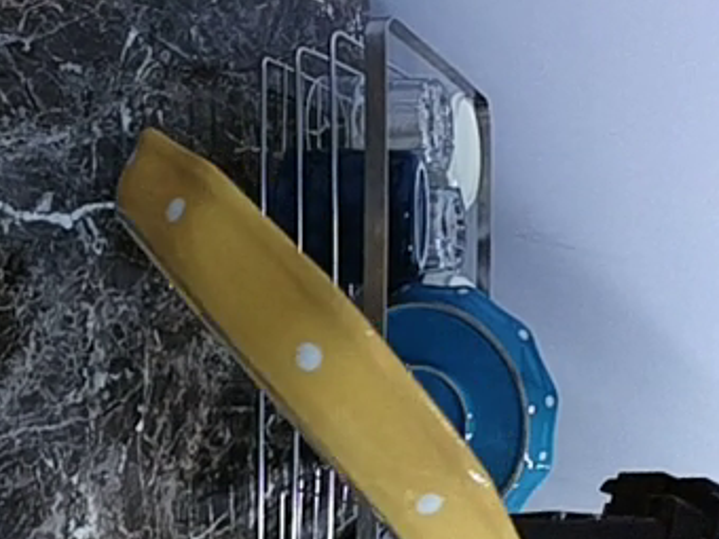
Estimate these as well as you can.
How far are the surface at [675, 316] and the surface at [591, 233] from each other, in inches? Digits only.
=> 4.9
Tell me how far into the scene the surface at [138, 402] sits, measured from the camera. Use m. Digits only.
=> 0.377
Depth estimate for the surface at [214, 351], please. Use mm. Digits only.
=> 448
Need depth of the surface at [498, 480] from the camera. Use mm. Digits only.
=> 483
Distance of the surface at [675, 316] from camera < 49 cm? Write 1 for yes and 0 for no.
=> 0
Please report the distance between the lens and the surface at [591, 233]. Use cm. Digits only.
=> 72.8
